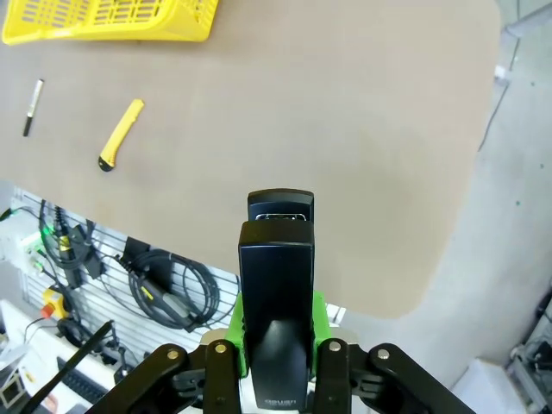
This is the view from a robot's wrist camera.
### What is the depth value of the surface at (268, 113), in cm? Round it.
45 cm, roughly.

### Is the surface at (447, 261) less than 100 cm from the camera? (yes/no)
no

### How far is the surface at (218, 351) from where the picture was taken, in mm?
I'd estimate 111 mm.

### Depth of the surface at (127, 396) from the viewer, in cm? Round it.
It's about 8 cm away.

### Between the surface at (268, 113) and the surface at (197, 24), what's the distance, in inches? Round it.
I get 7 in.

